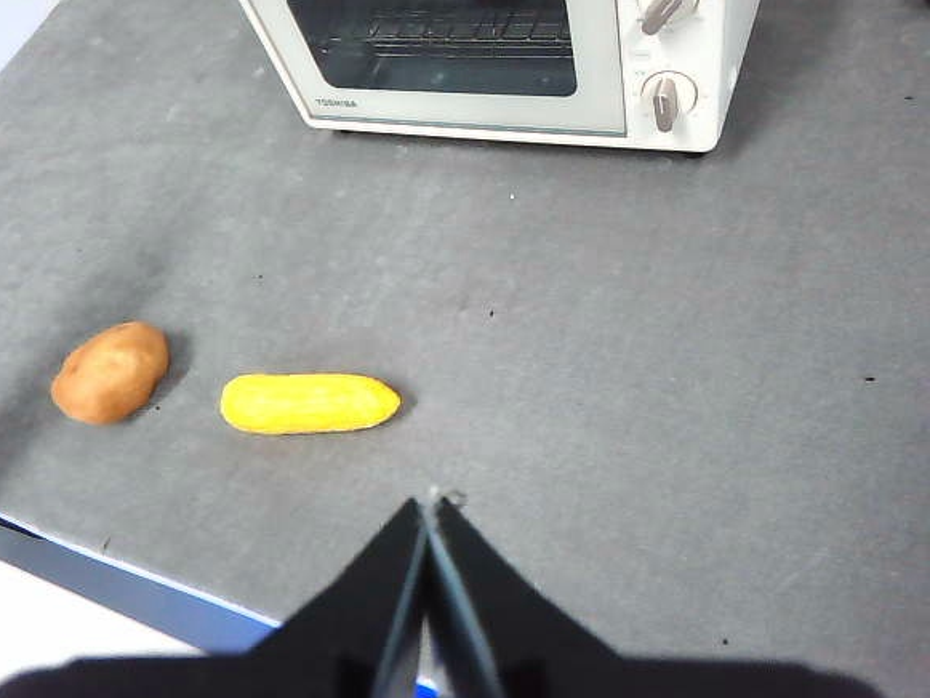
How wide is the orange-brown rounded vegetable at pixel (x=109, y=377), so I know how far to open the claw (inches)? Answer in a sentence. The breadth of the orange-brown rounded vegetable at pixel (x=109, y=377) is about 2.5 in.
